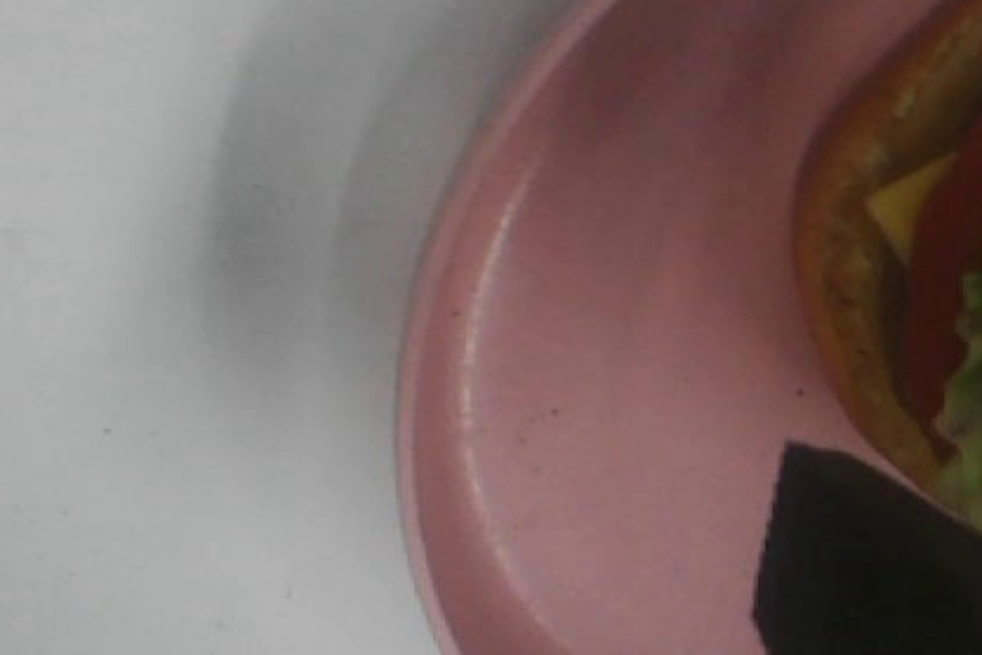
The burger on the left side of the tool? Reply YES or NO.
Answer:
NO
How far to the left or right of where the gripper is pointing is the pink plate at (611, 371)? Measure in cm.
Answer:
5.9 right
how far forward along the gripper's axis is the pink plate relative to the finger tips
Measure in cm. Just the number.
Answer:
11.3
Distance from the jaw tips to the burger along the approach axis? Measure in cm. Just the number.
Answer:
7.2
